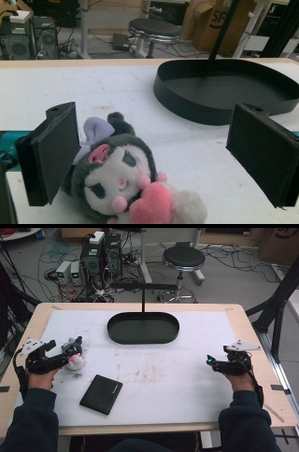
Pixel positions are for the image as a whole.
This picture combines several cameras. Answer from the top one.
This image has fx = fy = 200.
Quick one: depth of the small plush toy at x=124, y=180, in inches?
That's 5.1in.
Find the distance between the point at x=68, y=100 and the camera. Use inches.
Looks like 10.8in.
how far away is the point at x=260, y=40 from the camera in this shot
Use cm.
That's 213.9cm.
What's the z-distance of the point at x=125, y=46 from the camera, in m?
It's about 2.134m away.
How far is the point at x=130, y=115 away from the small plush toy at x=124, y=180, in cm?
They're about 15.3cm apart.
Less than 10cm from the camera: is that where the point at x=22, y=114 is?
nope
